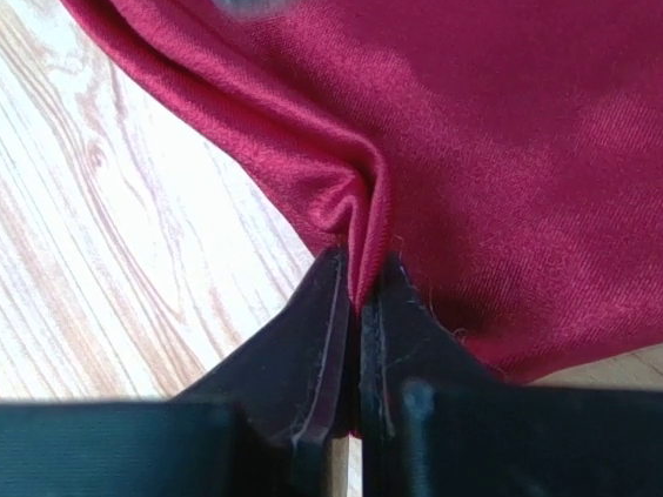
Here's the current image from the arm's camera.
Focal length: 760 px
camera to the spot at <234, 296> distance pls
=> about 180 millimetres
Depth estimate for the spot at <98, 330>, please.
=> about 192 millimetres
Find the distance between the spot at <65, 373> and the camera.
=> about 195 millimetres
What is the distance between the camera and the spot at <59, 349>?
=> about 196 millimetres
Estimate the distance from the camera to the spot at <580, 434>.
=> about 34 millimetres
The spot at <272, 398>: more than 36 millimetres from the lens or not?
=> yes
